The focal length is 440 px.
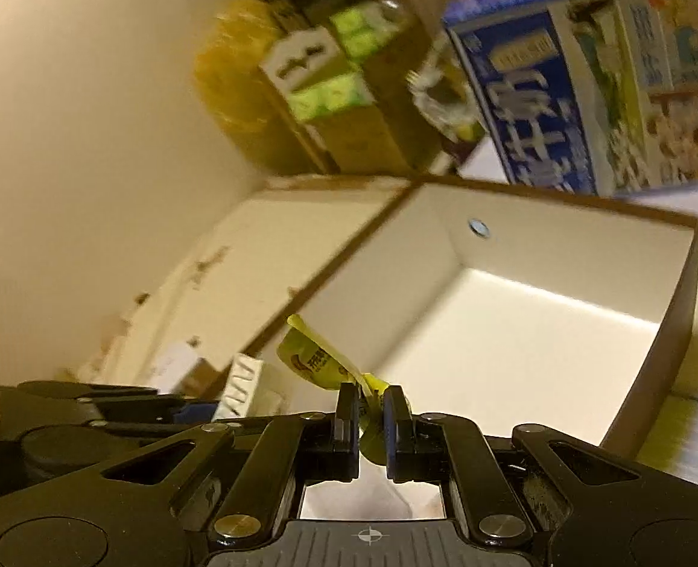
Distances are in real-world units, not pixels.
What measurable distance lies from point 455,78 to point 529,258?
2.796 feet

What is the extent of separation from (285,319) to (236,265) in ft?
3.456

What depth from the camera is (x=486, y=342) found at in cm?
36.0

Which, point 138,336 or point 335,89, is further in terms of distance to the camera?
point 138,336

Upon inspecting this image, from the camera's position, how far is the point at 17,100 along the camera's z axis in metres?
1.080

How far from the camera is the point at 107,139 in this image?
1.311m

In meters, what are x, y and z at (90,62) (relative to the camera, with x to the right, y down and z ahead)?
(-0.871, -0.734, 1.196)

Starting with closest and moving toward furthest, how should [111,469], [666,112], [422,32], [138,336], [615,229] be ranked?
[111,469] → [615,229] → [666,112] → [422,32] → [138,336]

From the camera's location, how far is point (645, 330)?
0.285 metres

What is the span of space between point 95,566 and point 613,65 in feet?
1.360

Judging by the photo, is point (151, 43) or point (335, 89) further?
point (151, 43)

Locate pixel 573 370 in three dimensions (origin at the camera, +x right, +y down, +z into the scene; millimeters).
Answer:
(164, 64, 299)

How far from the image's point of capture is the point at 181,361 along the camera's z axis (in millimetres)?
756

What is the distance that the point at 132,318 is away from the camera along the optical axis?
1.461 m

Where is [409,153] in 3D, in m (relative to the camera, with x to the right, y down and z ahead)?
(0.163, -0.353, 1.186)

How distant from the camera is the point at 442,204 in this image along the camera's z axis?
1.250ft

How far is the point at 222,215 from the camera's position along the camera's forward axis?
165.3 cm

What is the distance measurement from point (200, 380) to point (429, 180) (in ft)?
1.803

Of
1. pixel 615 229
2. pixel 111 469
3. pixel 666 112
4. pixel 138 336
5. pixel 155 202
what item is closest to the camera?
pixel 111 469

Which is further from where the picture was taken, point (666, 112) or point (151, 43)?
point (151, 43)

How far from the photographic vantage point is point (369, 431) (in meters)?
0.119

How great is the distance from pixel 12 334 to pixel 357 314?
58.10 inches

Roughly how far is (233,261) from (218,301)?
0.560ft
